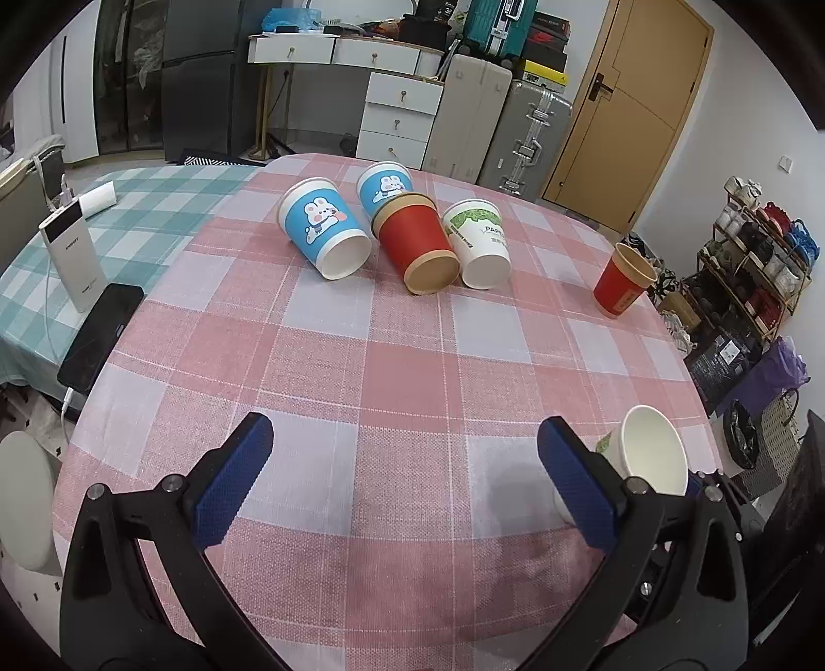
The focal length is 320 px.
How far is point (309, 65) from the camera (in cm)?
151.0
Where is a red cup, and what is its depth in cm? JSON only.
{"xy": [628, 273], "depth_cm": 32.6}
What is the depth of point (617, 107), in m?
1.636
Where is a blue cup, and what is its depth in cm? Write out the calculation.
Pixel: (313, 213)
Edge pixels: (297, 246), (350, 211)
Size in pixels = √((350 − 297)² + (246 − 211)²) = 64 px
Physical size ≈ 5.9 cm
Distance from the camera = focal length × physical size ÷ size in pixels = 320 × 5.9 ÷ 64 = 29.5 cm
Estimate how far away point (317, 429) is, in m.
0.202
